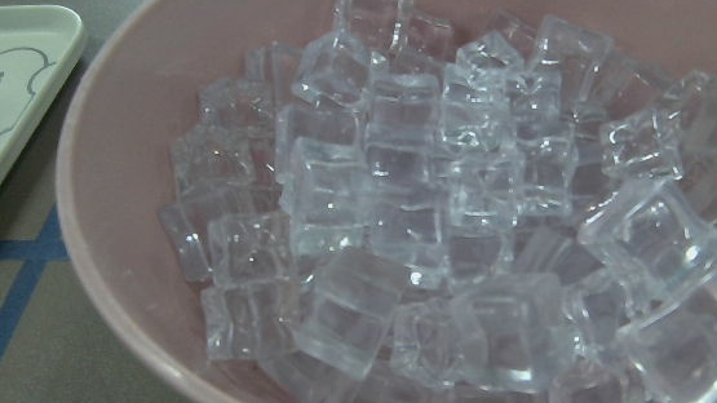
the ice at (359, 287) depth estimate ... 153 millimetres
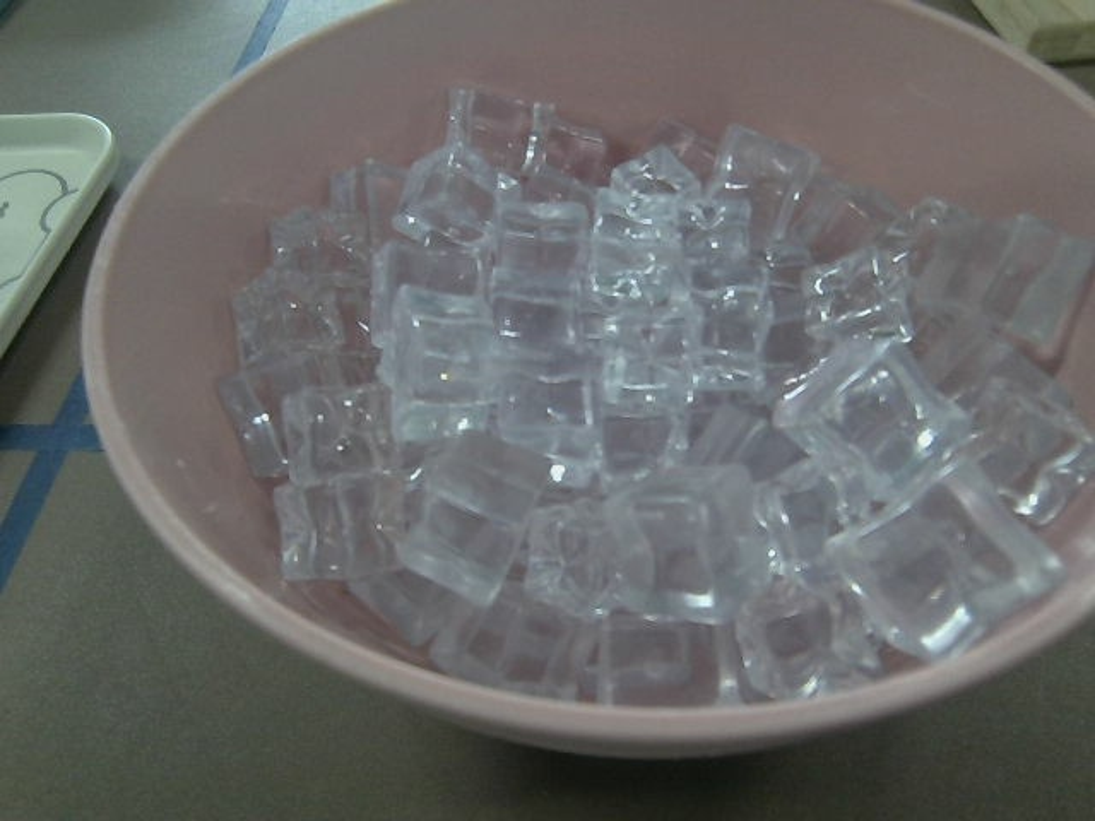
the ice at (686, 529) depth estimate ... 146 millimetres
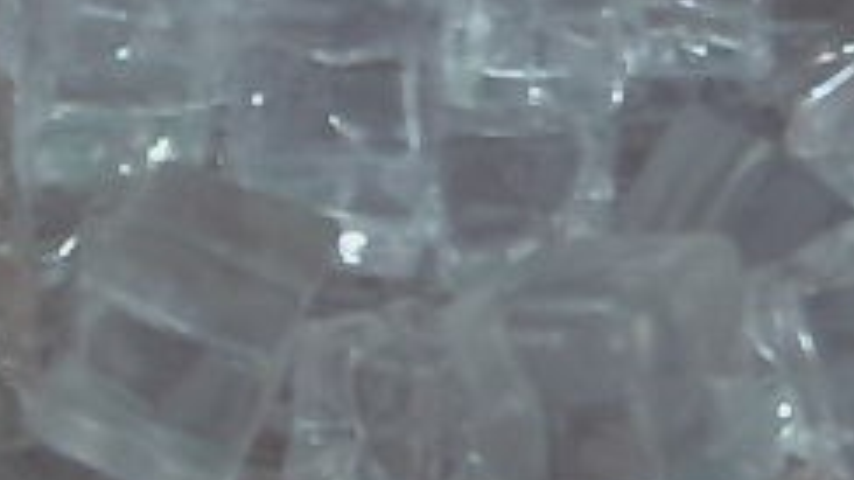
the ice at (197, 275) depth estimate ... 157 millimetres
